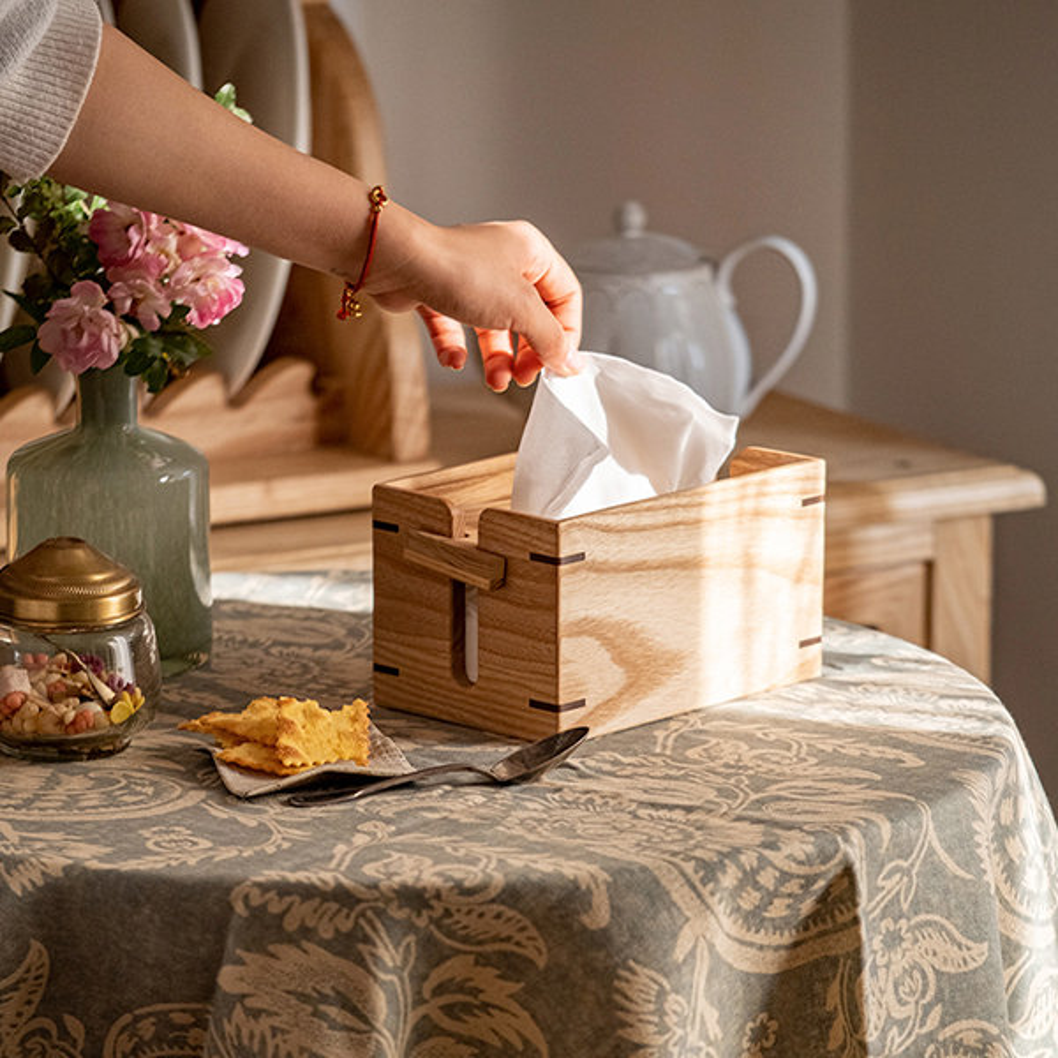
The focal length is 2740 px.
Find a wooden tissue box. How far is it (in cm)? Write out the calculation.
Position in the image: (595, 596)
Edges: (376, 618), (820, 579)
Apparent size = sqrt((820 - 376)^2 + (618 - 579)^2) = 446 px
True size: about 19.3 cm
Depth = focal length * true size / apparent size = 2740 * 19.3 / 446 = 118.6 cm
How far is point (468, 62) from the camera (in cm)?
194.0
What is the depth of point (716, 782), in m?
1.115
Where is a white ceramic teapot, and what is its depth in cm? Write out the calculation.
Position in the image: (683, 309)
Edges: (570, 256), (794, 360)
Apparent size = sqrt((794 - 570)^2 + (360 - 256)^2) = 247 px
True size: about 15.8 cm
Depth = focal length * true size / apparent size = 2740 * 15.8 / 247 = 175.3 cm
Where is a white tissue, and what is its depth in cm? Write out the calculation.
Position in the image: (614, 439)
Edges: (517, 459), (736, 417)
Apparent size = sqrt((736 - 517)^2 + (459 - 417)^2) = 223 px
True size: about 10.0 cm
Depth = focal length * true size / apparent size = 2740 * 10.0 / 223 = 122.9 cm
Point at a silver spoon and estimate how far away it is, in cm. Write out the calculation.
Position in the image: (496, 773)
Edges: (288, 801), (584, 737)
Apparent size = sqrt((584 - 288)^2 + (801 - 737)^2) = 303 px
True size: about 12.5 cm
Depth = focal length * true size / apparent size = 2740 * 12.5 / 303 = 113.0 cm
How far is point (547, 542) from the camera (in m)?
1.134
